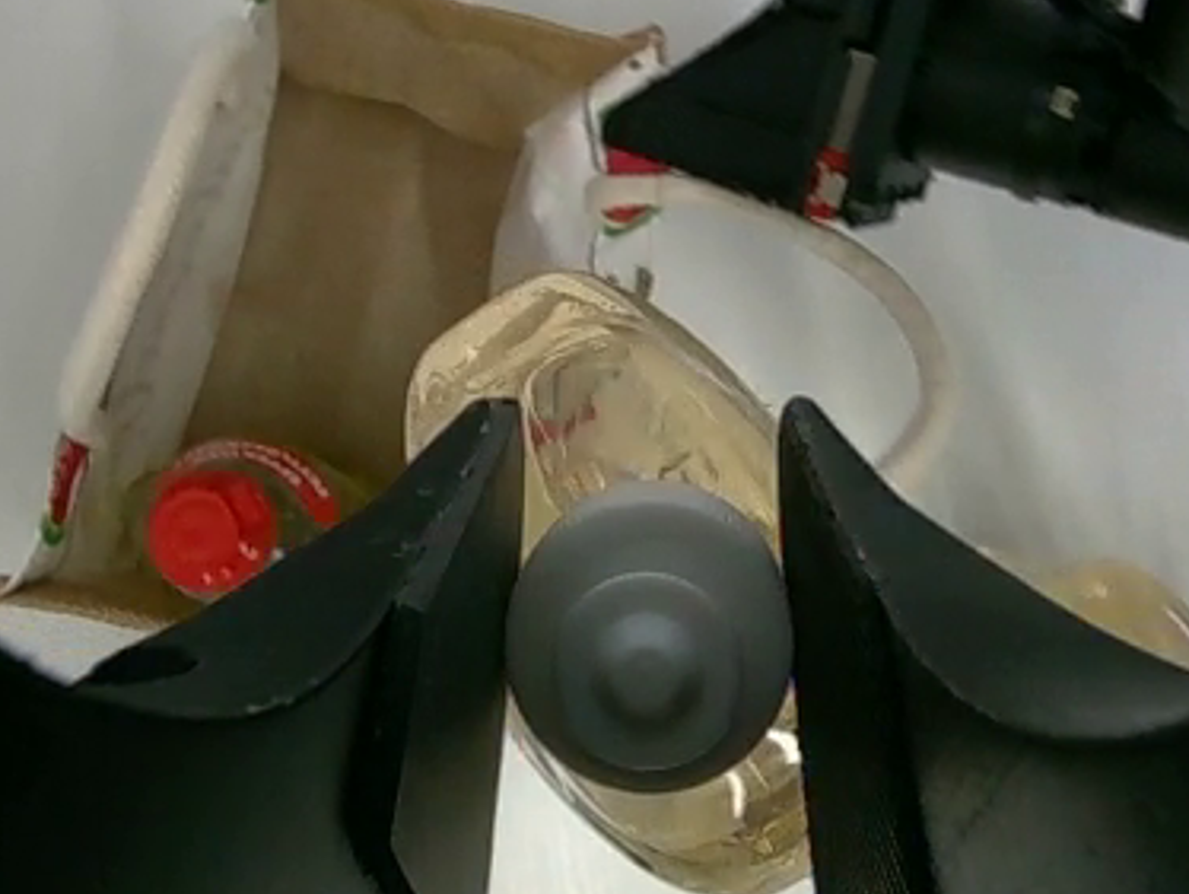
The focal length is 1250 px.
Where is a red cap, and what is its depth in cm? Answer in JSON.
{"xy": [214, 529], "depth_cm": 30.6}
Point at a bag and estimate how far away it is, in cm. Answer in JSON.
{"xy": [376, 157], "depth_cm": 51.7}
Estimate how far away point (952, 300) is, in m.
0.543
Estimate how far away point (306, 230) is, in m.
0.508
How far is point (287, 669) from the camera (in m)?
0.073
